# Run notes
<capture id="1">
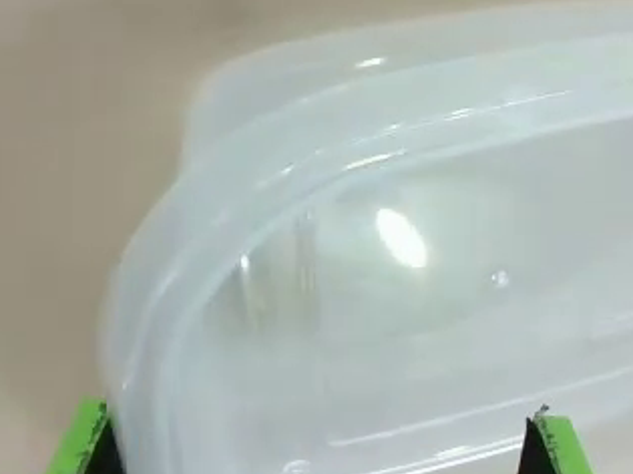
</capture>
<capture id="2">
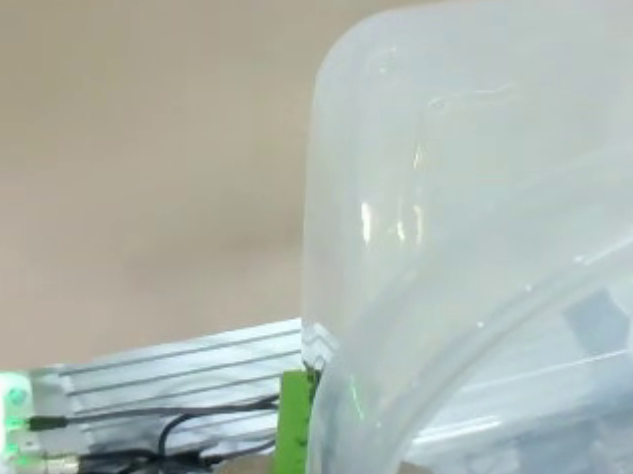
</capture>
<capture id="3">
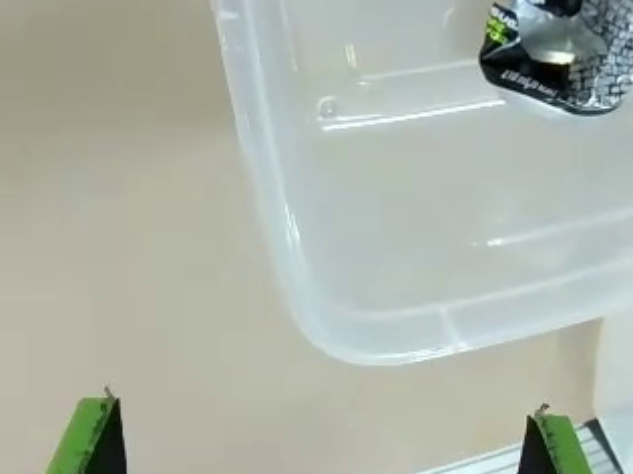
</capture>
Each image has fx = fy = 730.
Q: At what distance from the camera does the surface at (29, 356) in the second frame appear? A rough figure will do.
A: 42 centimetres
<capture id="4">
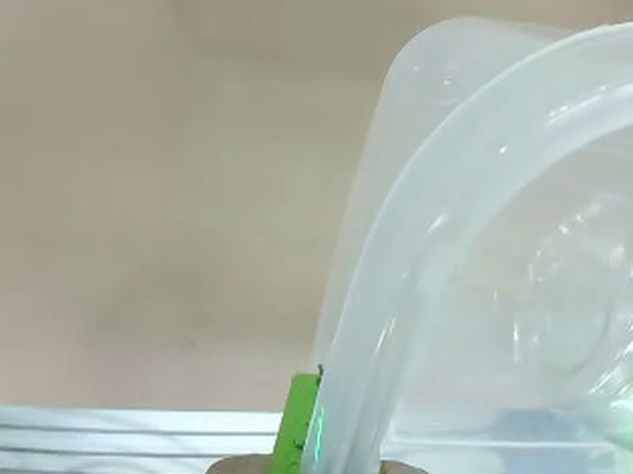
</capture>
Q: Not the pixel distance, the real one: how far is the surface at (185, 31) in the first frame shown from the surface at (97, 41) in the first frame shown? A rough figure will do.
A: 2 centimetres
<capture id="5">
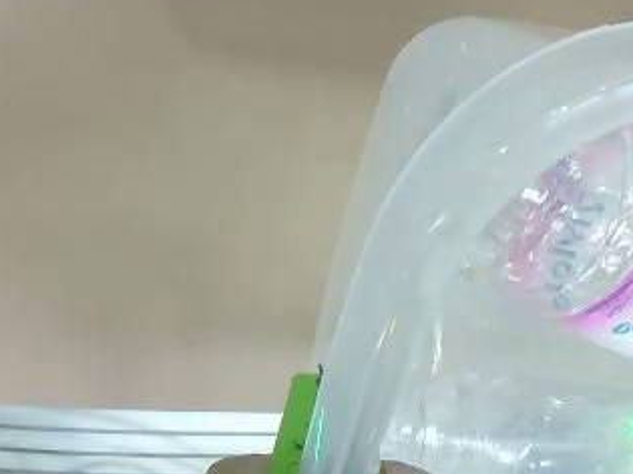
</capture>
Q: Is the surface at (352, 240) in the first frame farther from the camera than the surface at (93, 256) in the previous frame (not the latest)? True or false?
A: false
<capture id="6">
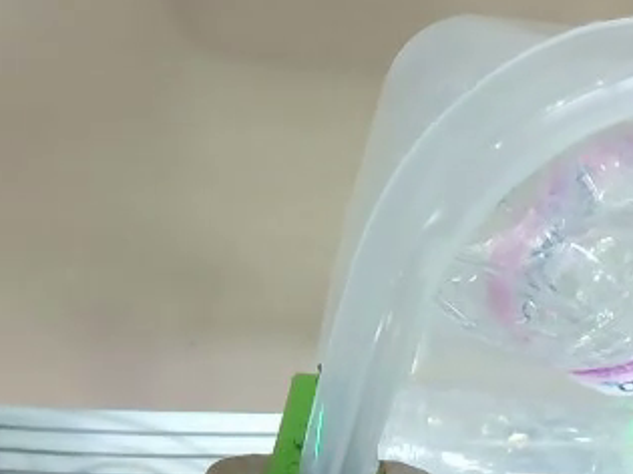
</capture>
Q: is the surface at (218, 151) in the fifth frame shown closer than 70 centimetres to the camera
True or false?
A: true
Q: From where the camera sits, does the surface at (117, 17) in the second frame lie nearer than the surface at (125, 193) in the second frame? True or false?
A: true
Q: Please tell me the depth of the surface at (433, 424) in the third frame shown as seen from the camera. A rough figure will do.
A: 53 centimetres
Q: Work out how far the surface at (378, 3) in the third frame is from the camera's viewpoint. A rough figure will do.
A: 34 centimetres
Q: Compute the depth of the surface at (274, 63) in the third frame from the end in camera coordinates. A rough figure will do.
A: 31 centimetres
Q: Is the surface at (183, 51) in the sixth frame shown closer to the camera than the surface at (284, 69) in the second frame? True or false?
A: true
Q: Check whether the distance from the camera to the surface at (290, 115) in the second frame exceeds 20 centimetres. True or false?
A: true
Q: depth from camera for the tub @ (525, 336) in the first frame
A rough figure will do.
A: 22 centimetres
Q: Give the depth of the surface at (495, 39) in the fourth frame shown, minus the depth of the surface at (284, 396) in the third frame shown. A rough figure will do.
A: -17 centimetres
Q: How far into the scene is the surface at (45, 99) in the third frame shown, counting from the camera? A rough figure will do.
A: 34 centimetres
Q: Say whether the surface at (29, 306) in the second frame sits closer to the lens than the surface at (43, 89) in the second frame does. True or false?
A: false
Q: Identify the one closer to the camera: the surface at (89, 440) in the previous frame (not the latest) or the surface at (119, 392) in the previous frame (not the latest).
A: the surface at (119, 392) in the previous frame (not the latest)
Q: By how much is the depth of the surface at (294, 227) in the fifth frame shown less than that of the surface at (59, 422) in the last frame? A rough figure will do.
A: 23 centimetres
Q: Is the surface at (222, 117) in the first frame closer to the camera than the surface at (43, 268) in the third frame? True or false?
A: true
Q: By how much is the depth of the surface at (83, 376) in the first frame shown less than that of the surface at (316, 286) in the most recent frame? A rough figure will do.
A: 17 centimetres
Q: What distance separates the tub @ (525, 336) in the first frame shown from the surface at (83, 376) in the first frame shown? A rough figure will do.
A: 14 centimetres
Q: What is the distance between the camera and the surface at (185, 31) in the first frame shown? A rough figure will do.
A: 17 centimetres
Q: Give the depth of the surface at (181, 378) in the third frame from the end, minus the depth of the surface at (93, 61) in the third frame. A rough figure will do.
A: 6 centimetres
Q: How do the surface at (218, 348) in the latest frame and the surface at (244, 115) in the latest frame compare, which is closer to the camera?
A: the surface at (244, 115) in the latest frame
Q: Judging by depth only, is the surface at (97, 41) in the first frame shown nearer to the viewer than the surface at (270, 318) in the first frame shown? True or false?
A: true
